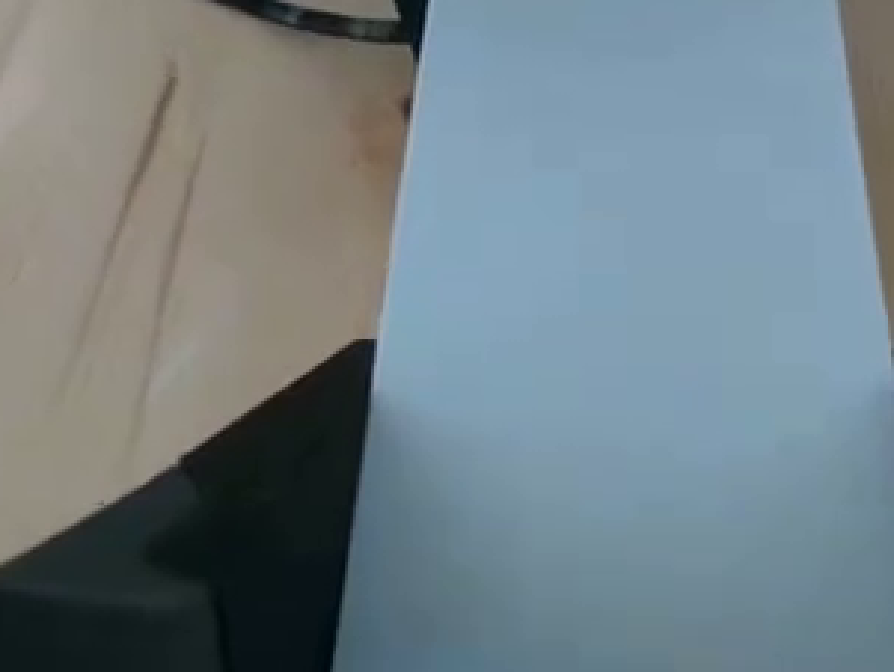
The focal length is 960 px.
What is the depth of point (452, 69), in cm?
11.0
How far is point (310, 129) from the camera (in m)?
0.179
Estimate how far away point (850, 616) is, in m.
0.078
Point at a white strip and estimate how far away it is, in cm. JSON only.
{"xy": [640, 587], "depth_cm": 7.8}
